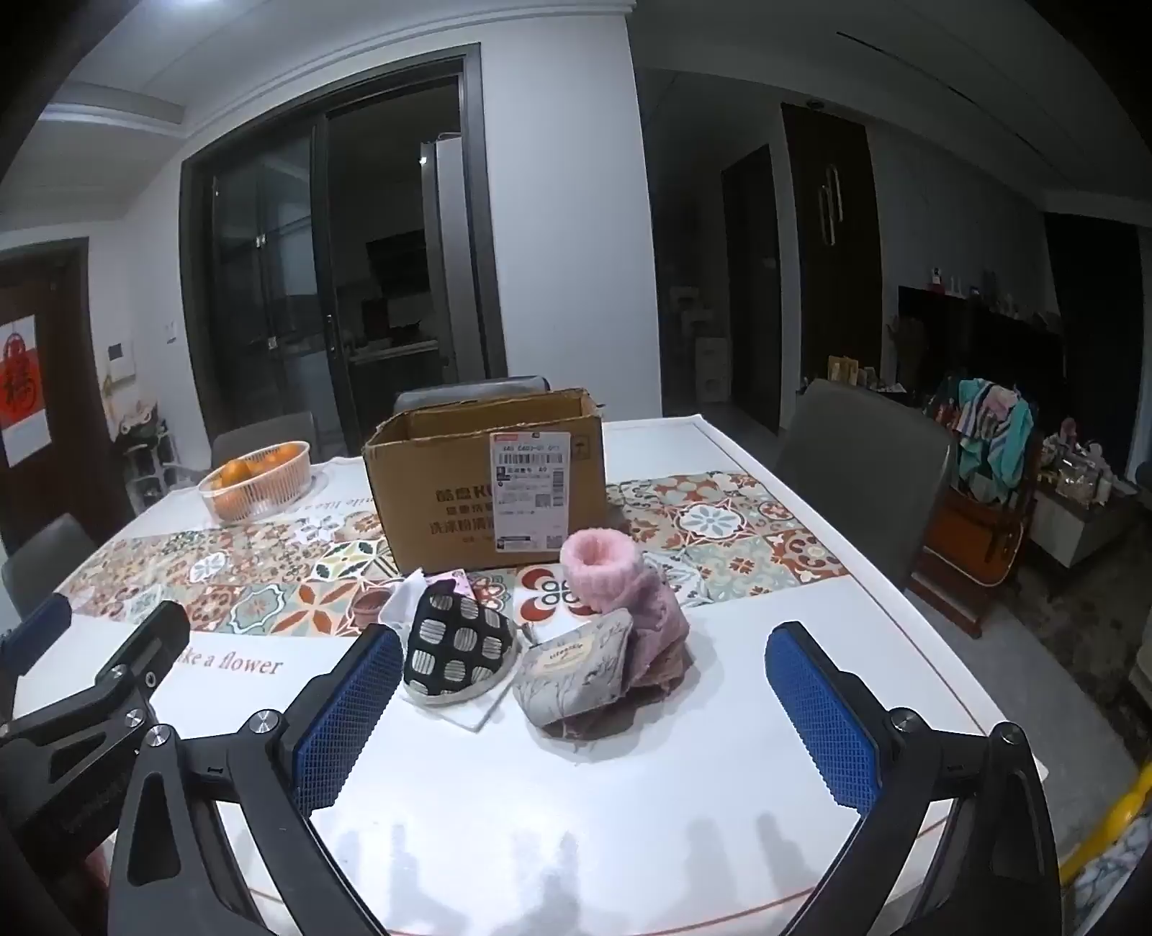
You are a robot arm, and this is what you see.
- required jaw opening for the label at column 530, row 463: 0.072 meters.
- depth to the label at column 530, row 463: 0.405 meters.
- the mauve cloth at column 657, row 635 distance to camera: 0.276 meters.
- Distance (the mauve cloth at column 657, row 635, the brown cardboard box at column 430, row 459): 0.254 meters.
